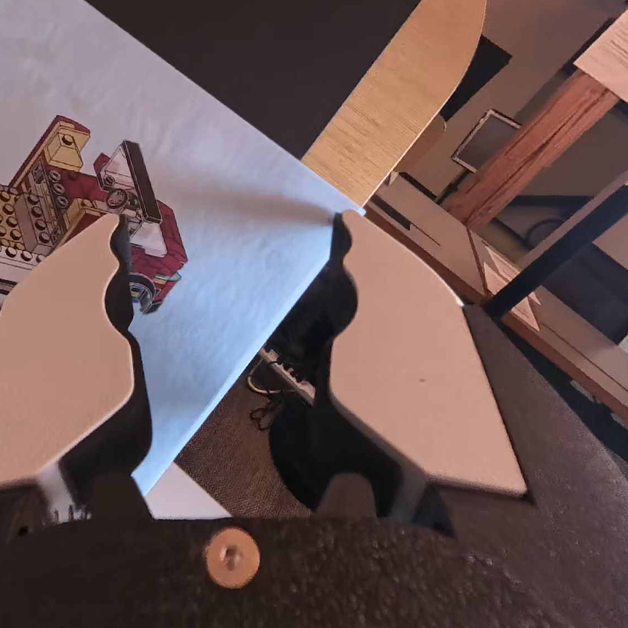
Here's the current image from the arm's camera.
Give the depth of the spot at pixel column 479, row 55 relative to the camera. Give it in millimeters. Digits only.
1096
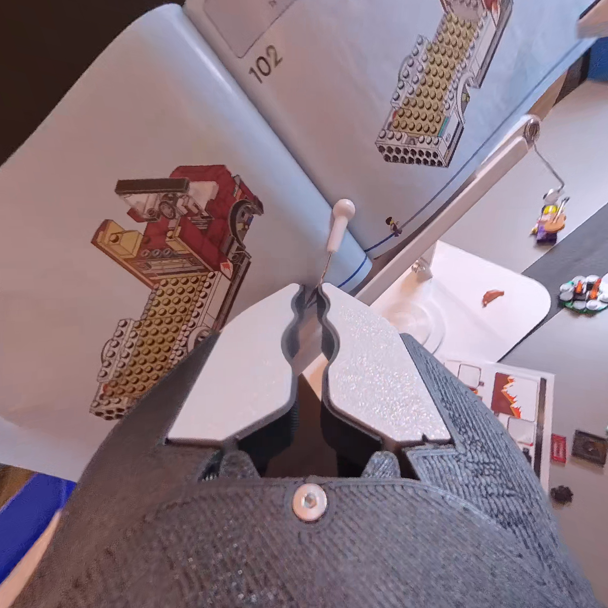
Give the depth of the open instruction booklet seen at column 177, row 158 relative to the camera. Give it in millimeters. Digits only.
106
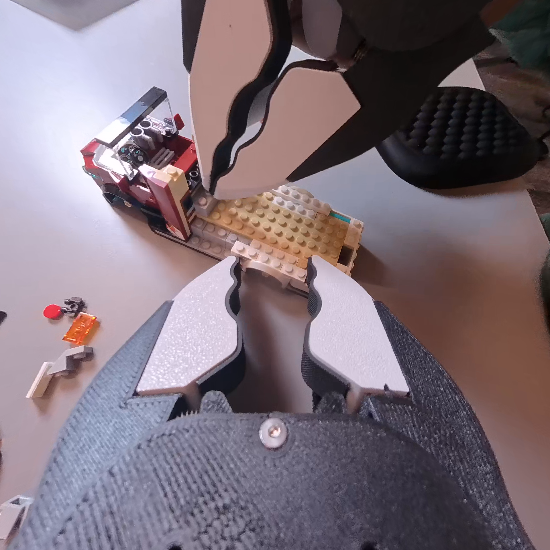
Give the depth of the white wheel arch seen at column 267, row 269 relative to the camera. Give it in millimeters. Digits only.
140
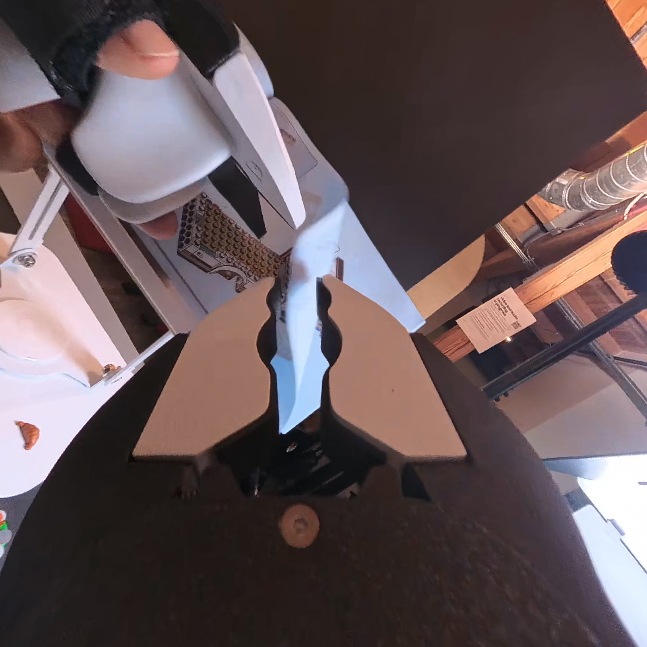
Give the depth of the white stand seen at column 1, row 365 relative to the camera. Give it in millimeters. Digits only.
225
